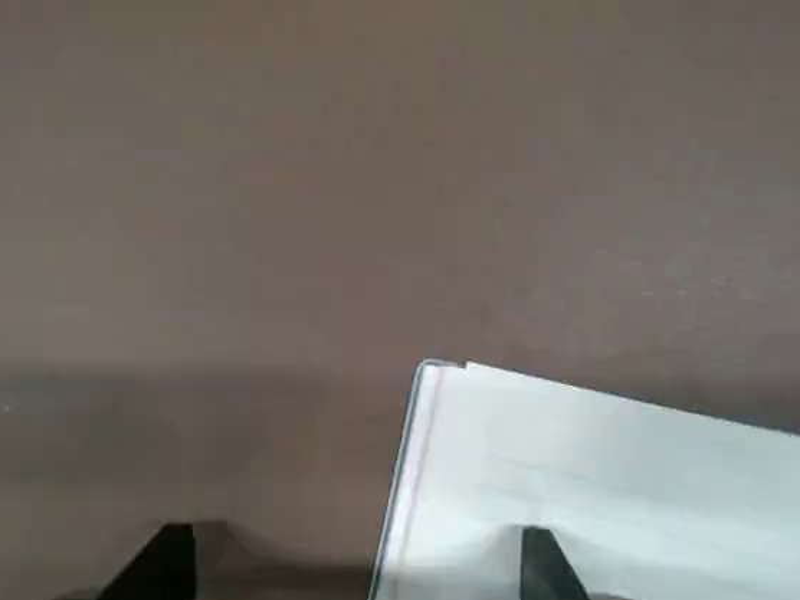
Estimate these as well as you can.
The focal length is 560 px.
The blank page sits 3.6 in from the gripper's fingertips.
